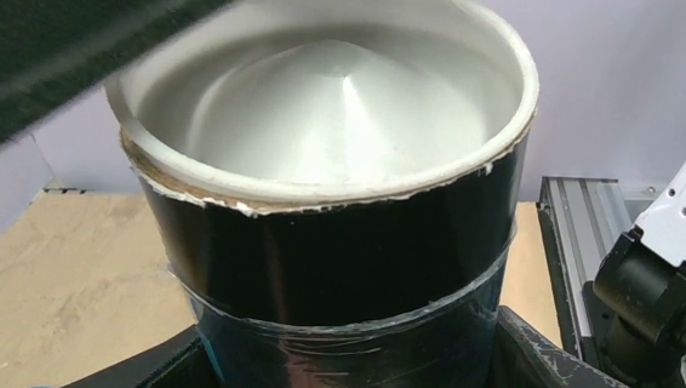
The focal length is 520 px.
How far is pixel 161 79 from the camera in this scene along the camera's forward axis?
9.1cm

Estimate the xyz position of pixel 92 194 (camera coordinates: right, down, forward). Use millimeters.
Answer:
(-356, 3, 787)

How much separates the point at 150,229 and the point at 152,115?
65.7cm

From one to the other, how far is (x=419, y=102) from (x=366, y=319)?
0.040m

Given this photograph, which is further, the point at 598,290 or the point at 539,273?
the point at 539,273

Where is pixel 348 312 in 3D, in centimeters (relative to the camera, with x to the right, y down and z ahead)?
(0.1, 1.7, 7.6)

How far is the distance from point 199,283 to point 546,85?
61.2 centimetres

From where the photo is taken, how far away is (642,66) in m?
0.576

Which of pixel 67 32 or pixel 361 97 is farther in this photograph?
pixel 361 97

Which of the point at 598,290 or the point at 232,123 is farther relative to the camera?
the point at 598,290

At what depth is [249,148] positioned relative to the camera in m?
0.089

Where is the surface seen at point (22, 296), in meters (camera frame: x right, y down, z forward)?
(-0.365, 0.119, 0.627)

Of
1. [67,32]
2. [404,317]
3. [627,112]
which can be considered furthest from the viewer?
[627,112]

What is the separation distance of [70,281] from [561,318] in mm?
559

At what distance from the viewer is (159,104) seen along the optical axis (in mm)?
89

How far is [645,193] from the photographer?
0.653m

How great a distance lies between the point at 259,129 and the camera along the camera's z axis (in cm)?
9.1

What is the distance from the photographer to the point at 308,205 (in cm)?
6.5

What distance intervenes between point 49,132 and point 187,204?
84.1 centimetres

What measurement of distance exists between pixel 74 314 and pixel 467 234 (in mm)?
617

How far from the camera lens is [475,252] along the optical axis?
79 mm

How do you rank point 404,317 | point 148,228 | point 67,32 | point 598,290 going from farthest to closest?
point 148,228, point 598,290, point 404,317, point 67,32

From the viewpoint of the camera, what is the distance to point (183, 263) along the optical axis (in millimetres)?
82
